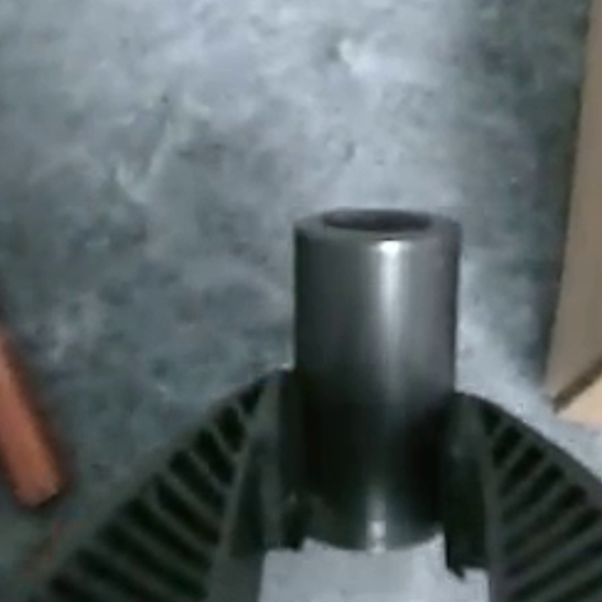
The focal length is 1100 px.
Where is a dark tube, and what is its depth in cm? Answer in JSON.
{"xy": [374, 269], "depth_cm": 12.0}
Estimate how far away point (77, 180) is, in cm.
18.0
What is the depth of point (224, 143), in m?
0.183
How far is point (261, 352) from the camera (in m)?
0.172
